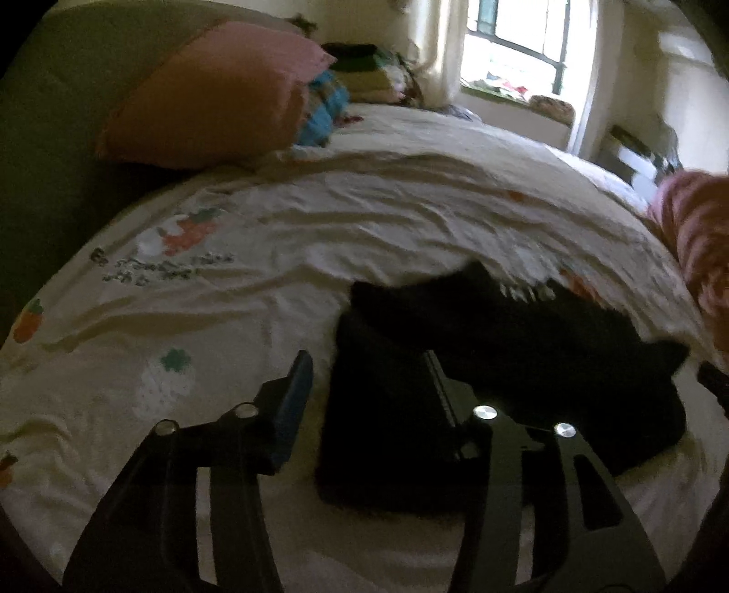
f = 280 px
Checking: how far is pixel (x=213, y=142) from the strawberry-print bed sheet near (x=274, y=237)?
Somewhere around 0.28 m.
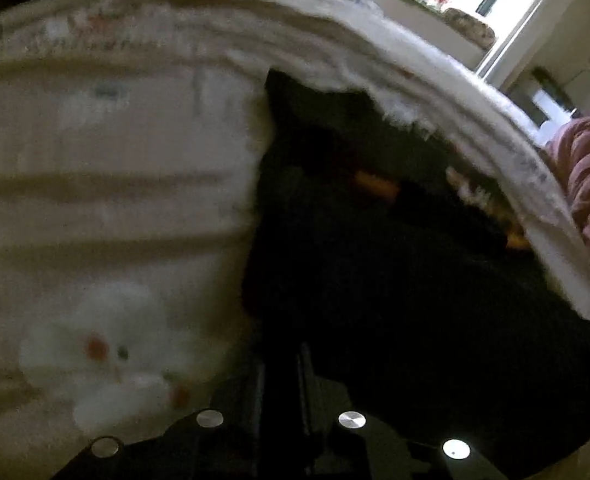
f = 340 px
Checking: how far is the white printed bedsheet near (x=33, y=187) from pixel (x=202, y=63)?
Somewhere around 0.26 m.
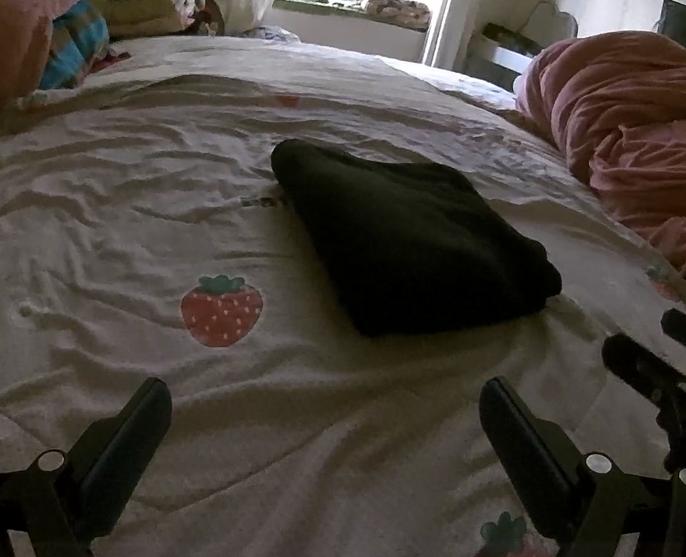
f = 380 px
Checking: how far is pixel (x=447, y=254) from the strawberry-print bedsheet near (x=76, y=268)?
Somewhere around 0.28 m.
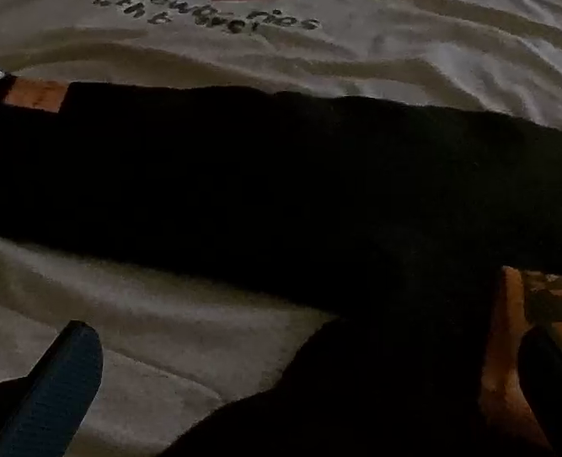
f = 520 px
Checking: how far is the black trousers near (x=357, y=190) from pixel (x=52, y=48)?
Somewhere around 0.27 m.
